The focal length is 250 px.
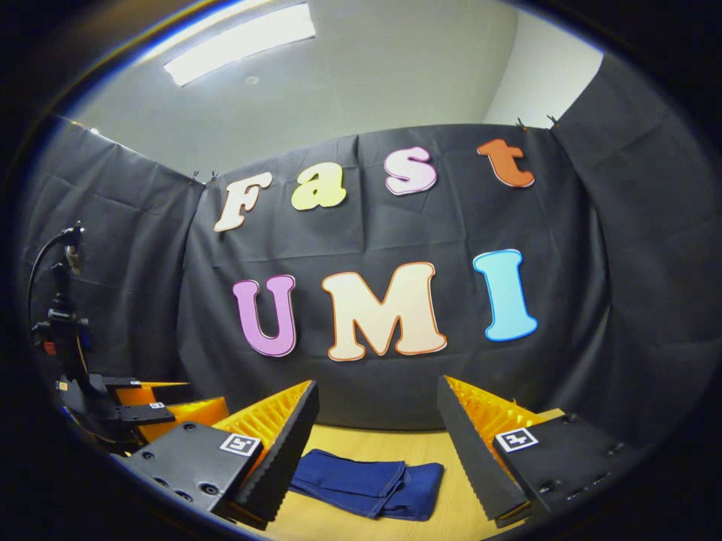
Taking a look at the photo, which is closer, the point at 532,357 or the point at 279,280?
the point at 532,357

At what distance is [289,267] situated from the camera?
80.9 cm

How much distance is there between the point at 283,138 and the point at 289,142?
0.086 metres

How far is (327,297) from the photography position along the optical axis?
74.9cm

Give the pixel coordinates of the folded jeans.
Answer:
(367, 484)

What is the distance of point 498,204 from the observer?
70.0 cm

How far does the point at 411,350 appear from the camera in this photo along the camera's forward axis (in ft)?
2.073

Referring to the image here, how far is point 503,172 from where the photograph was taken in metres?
0.731

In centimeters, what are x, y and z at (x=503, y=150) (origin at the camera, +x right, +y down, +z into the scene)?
(59.3, -59.4, 76.9)

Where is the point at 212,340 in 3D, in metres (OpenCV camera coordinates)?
(-0.570, 0.290, 0.746)

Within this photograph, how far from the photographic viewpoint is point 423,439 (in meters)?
0.555

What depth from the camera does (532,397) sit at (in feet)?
1.613

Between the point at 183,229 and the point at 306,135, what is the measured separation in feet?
5.619

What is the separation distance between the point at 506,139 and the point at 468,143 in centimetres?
21.5

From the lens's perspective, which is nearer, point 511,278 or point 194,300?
point 511,278

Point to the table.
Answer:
[454, 488]

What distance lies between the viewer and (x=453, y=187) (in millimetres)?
774

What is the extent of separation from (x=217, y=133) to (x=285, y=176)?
1.556m

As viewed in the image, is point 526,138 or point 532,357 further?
point 526,138
